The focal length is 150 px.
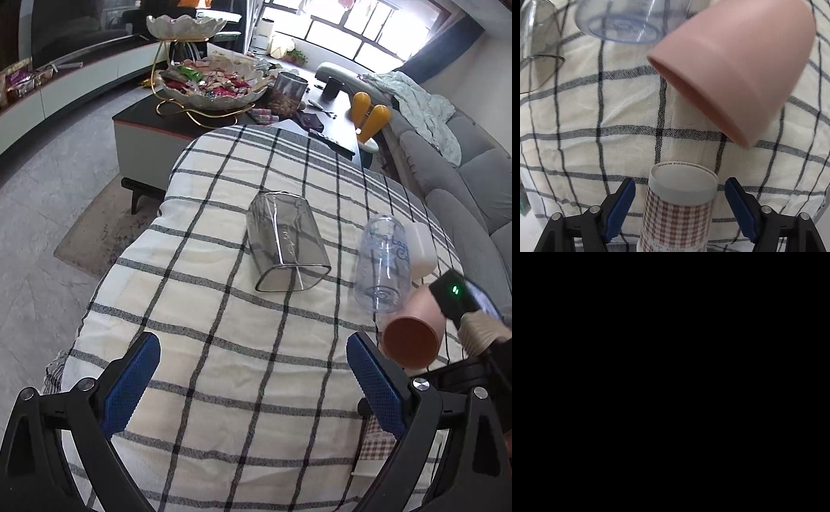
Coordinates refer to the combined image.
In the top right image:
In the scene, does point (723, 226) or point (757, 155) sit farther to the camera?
point (723, 226)

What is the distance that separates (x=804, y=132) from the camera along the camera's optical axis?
4.51 inches

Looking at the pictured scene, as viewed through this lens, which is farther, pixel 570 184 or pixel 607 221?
pixel 570 184

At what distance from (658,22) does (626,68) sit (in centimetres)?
4.6

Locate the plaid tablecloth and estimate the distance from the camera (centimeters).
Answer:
(629, 110), 12.1 centimeters

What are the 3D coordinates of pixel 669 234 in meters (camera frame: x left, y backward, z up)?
(0.005, -0.088, -0.080)

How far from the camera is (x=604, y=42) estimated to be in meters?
0.108

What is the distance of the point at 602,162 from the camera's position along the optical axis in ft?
0.442

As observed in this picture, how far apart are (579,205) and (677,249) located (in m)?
0.159

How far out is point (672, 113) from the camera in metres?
0.120

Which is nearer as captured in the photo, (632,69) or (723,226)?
(632,69)

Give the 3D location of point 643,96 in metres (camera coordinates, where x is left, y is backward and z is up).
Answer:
(0.026, -0.118, 0.025)

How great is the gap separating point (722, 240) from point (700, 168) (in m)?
0.141

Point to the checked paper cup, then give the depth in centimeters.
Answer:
(677,218), 8.9 centimeters

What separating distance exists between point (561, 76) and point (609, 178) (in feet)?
0.408

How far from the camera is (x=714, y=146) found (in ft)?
0.408

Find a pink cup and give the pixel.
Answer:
(732, 73)

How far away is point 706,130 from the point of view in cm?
12.1

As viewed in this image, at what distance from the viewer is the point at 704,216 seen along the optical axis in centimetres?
9.6

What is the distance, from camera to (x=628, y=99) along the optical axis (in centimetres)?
11.9

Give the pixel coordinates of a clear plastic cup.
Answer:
[627, 8]
